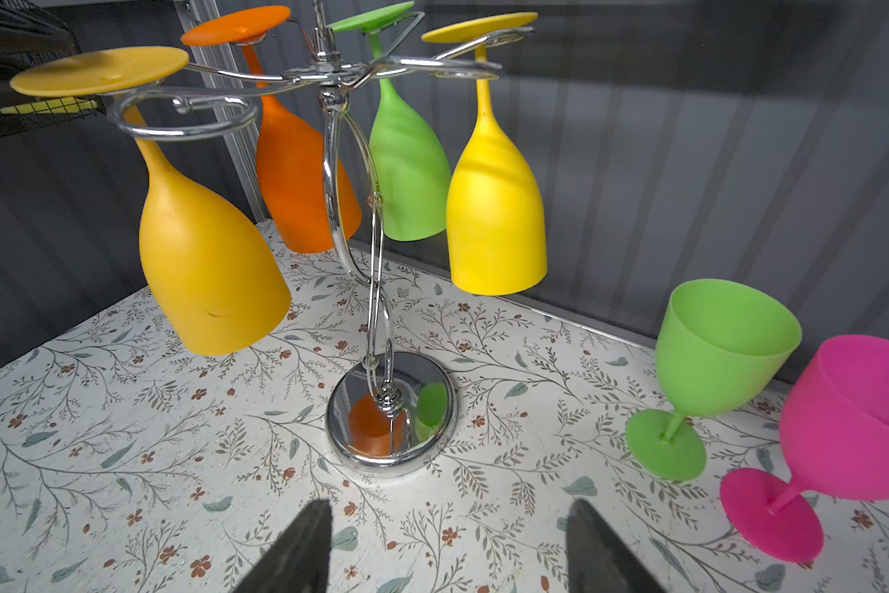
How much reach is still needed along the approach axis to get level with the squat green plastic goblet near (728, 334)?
In the pointing direction, the distance still to close between the jaws and the squat green plastic goblet near (728, 334) is 21.6 cm.
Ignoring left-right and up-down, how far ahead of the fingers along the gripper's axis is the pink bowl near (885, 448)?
Along the tool axis, the pink bowl sits beyond the tool tip by 9.4 cm.
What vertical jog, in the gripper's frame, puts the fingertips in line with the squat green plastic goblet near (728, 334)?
The up/down move of the end effector in its own frame that lines it up with the squat green plastic goblet near (728, 334) is 8.1 cm down.
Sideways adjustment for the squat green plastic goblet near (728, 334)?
The arm's lateral step to align the jaws with the squat green plastic goblet near (728, 334) is 24.5 cm to the right.
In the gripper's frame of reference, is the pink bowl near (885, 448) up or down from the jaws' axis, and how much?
The up/down offset of the pink bowl near (885, 448) from the tool axis, in gripper coordinates, is 8.0 cm down.
